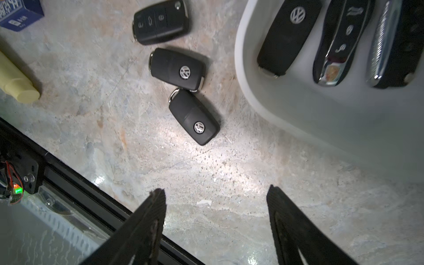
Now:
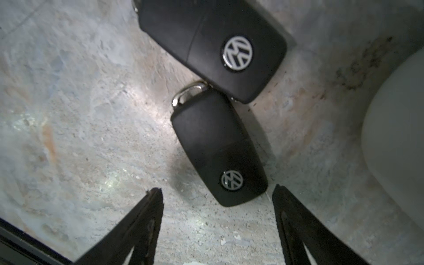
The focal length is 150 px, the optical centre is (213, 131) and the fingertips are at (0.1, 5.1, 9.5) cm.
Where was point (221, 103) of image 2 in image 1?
[187, 94]
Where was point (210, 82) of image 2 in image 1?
[180, 87]
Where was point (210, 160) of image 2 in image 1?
[187, 119]
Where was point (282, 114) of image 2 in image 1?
[219, 92]
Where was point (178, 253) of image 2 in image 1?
[192, 195]
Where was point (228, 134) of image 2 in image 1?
[191, 106]
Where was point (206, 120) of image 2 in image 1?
[181, 103]
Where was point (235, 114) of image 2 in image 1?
[194, 98]
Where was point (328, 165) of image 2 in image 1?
[253, 111]
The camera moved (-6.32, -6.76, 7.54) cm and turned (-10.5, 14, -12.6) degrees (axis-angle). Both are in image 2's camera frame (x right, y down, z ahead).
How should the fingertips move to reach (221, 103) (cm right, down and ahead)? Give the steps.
Match in image 1: (187, 94)
Lens distortion: small
Corrected for the turn = (187, 94) rotated by (10.5, -14, 12.6) degrees = (157, 49)
Parallax in x = 157 - 221 = -64 px
Pixels from centre = 157 - 213 = -56 px
Depth = (focal length * move right - pixels from centre * move ahead) / parallax = (150 * (-6.32) - (-56) * 7.54) / (-64) = (-948 - (-422.24)) / (-64) = -525.76 / (-64) = 8.2 cm
Right of the camera = (x - centre x) * depth / focal length = (221 - 213) * 8.2 / 150 = 0.4 cm
Down from the camera = (y - centre y) * depth / focal length = (103 - 131) * 8.2 / 150 = -1.5 cm
Offset = (right, down, depth) - fingertips = (0.4, -1.5, 8.2) - (0.1, 5.1, 9.5) = (0.3, -6.6, -1.3) cm
Would closing now pinch that exact spot? no
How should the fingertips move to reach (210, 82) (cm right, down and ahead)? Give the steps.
Match in image 1: (180, 87)
Lens distortion: small
Corrected for the turn = (180, 87) rotated by (10.5, -14, 12.6) degrees = (150, 38)
Parallax in x = 150 - 210 = -60 px
Pixels from centre = 150 - 213 = -63 px
Depth = (focal length * move right - pixels from centre * move ahead) / parallax = (150 * (-6.32) - (-63) * 7.54) / (-60) = (-948 - (-475.02)) / (-60) = -472.98 / (-60) = 7.9 cm
Right of the camera: about -0.2 cm
Down from the camera: about -2.4 cm
Offset = (right, down, depth) - fingertips = (-0.2, -2.4, 7.9) - (0.1, 5.1, 9.5) = (-0.3, -7.5, -1.6) cm
Would closing now pinch that exact spot? no
